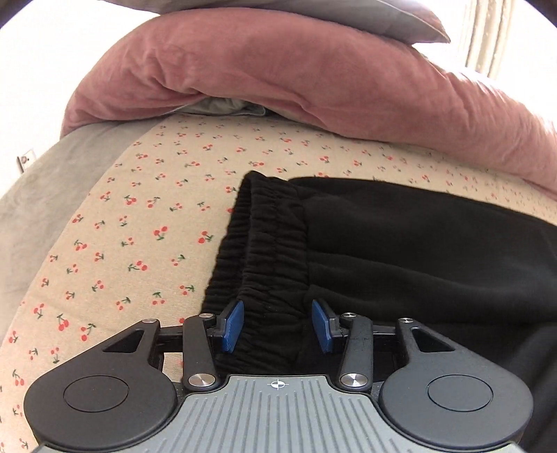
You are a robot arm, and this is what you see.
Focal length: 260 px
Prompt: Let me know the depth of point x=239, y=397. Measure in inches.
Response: 2.2 inches

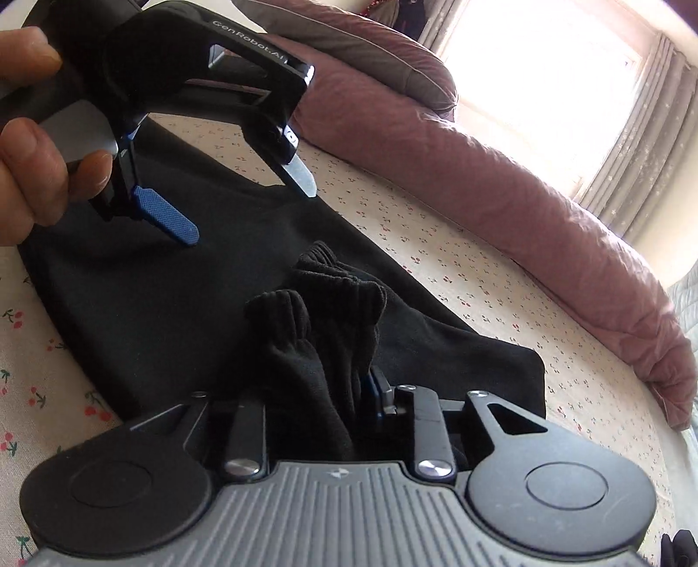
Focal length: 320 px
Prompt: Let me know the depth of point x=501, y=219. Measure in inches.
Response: 20.2 inches

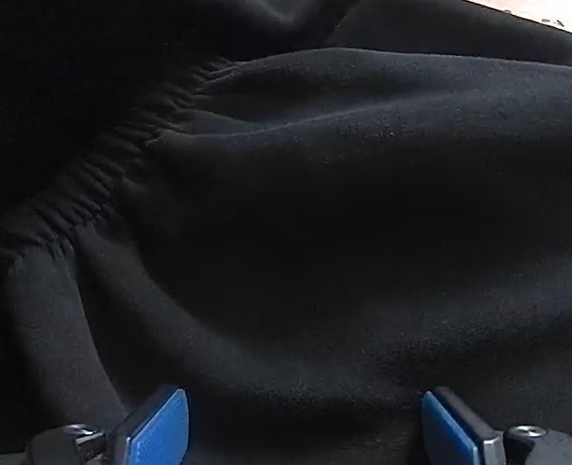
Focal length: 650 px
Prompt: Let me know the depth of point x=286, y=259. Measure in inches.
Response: 6.9 inches

